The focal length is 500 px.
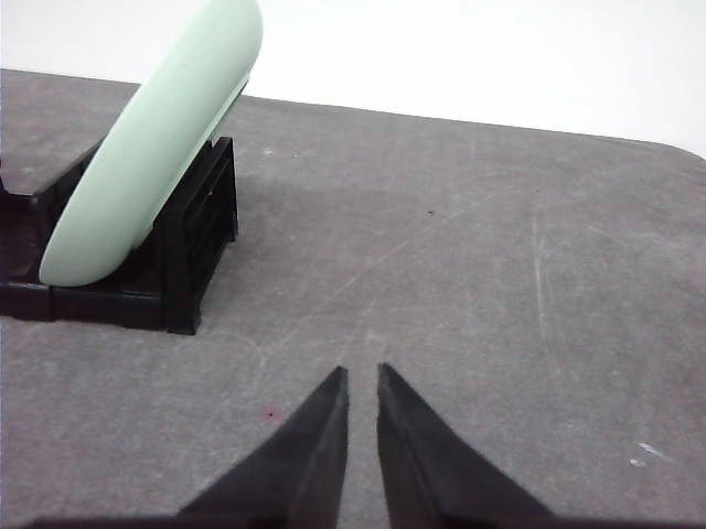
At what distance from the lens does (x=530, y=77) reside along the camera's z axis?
2.169ft

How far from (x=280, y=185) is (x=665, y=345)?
0.335 metres

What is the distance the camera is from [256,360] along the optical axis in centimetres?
28.2

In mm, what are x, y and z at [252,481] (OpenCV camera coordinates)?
(-16, 32, 74)

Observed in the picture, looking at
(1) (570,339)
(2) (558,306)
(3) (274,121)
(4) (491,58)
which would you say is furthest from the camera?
(4) (491,58)

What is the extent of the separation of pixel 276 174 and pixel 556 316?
0.288m

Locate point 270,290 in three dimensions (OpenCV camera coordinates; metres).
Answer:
(-0.062, 0.018, 0.336)

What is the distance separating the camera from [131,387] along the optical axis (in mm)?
257

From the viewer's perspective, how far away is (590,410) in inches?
10.89

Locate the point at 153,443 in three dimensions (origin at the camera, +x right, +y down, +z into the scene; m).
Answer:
(-0.097, 0.084, 0.232)

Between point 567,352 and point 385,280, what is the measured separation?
128mm

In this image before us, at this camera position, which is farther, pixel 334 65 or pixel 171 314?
pixel 334 65

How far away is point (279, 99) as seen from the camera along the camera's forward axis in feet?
2.248

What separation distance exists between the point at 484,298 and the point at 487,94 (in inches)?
16.41

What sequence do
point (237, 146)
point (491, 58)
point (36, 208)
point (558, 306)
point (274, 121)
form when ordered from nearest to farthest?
point (36, 208), point (558, 306), point (237, 146), point (274, 121), point (491, 58)

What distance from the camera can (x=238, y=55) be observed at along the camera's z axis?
0.778 ft

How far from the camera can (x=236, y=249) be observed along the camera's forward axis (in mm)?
372

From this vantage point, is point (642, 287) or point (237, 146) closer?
point (642, 287)

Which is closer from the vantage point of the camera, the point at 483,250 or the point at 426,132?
the point at 483,250

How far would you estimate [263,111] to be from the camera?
2.093 ft

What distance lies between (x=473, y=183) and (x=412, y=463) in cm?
46.6

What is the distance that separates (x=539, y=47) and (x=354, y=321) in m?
0.506

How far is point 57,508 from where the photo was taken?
0.666ft
